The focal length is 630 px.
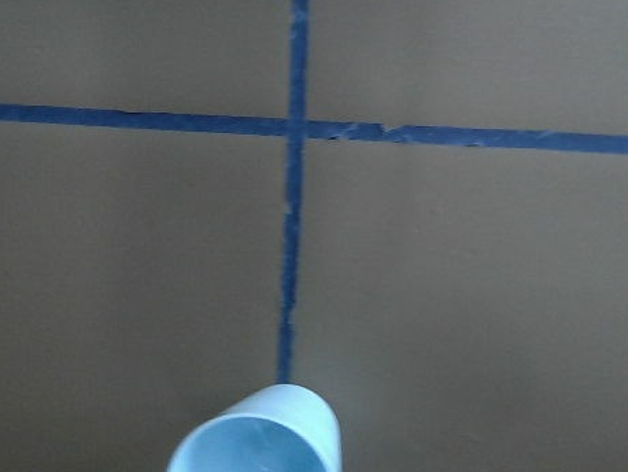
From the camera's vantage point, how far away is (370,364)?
1.151 feet

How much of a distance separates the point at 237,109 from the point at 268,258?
85 mm

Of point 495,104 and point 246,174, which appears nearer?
point 495,104

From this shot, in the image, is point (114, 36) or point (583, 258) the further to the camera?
point (114, 36)

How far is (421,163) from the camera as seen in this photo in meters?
0.341

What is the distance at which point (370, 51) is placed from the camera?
13.48 inches

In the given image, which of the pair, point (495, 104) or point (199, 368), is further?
point (199, 368)

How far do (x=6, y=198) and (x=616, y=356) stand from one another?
0.355m

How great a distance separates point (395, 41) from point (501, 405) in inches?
8.10

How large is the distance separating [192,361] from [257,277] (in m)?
0.061

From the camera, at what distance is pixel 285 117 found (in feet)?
1.155

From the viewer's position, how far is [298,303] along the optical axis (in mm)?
356

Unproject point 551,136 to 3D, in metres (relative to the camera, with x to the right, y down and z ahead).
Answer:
(0.126, -0.053, 0.328)

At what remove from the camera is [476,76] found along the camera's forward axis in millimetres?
333

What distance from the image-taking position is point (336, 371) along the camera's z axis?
0.354 metres

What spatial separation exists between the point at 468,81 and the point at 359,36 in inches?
2.51

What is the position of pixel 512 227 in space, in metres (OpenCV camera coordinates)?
(0.106, -0.005, 0.334)

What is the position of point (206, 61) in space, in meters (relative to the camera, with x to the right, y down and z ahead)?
(-0.060, -0.097, 0.358)

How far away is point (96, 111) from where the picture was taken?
0.371 meters

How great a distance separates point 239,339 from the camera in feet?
1.191

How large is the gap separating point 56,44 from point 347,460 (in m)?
0.288
